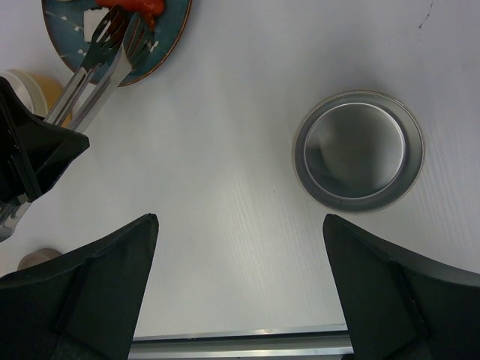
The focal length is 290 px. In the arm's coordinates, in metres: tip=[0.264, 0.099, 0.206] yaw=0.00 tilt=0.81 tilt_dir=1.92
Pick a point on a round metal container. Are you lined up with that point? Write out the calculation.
Round metal container: at (358, 146)
Where the gripper would land if lowered straight down: (297, 182)
Gap right in the picture ~ 0.060 m
Gap up in the picture ~ 0.038 m
Picture right, in the arm's axes = (cos(yaw), sin(yaw)) = (cos(0.00), sin(0.00)) = (1.000, 0.000)
Picture up, in the arm's axes = (-sin(yaw), cos(yaw)) = (0.000, 1.000)
Move = gap right * picture right + gap up * picture up = 0.060 * (1.000, 0.000) + 0.038 * (0.000, 1.000) = (0.060, 0.038) m
Target = tip + move = (0.264, 0.099) + (0.060, 0.038) = (0.324, 0.137) m
Length of the move = sqrt(0.060**2 + 0.038**2) = 0.071 m
Lined up (within 0.02 m)? 0.071 >= 0.02, so no
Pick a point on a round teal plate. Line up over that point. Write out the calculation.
Round teal plate: at (64, 15)
Where the gripper would land if lowered straight down: (297, 182)
Gap right in the picture ~ -0.300 m
Gap up in the picture ~ 0.210 m
Picture right, in the arm's axes = (cos(yaw), sin(yaw)) = (cos(0.00), sin(0.00)) = (1.000, 0.000)
Picture up, in the arm's axes = (-sin(yaw), cos(yaw)) = (0.000, 1.000)
Move = gap right * picture right + gap up * picture up = -0.300 * (1.000, 0.000) + 0.210 * (0.000, 1.000) = (-0.300, 0.210) m
Target = tip + move = (0.264, 0.099) + (-0.300, 0.210) = (-0.036, 0.309) m
Length of the move = sqrt((-0.300)**2 + 0.210**2) = 0.366 m
Lined up to begin with (within 0.02 m)? 0.366 >= 0.02, so no
